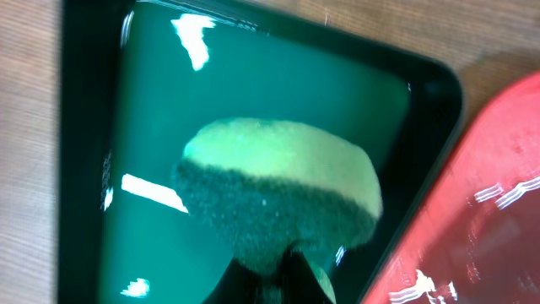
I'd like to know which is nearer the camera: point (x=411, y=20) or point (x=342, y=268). Point (x=411, y=20).
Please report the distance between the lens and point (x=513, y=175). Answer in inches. Around 6.9 inches.
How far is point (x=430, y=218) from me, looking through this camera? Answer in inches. Around 7.4 inches.
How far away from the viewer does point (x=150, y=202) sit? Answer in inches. Around 7.7 inches.
